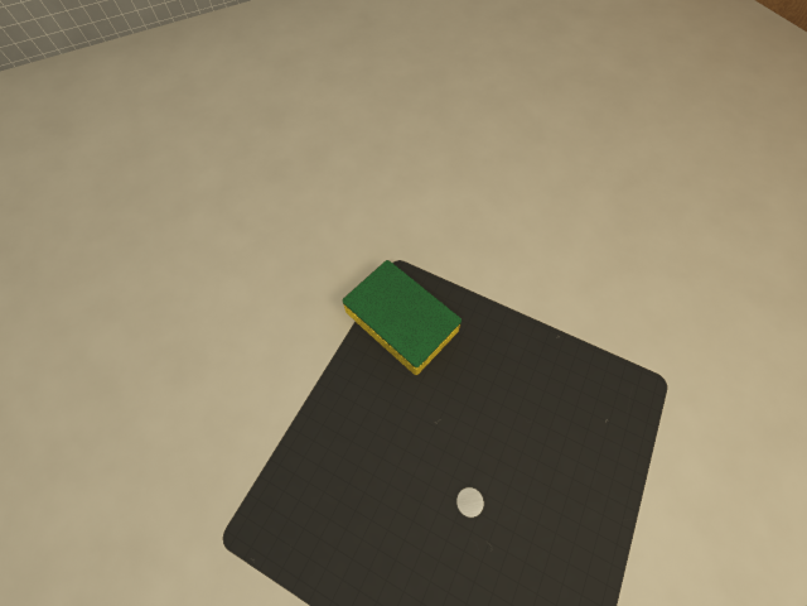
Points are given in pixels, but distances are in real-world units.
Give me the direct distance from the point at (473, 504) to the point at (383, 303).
0.205 m.

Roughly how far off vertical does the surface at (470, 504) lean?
90 deg.

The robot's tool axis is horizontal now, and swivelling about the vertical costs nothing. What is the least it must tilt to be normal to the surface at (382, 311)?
90 deg.

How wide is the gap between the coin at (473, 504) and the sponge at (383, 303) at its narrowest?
0.113 m.

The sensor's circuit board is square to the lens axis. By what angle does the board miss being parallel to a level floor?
26 deg.

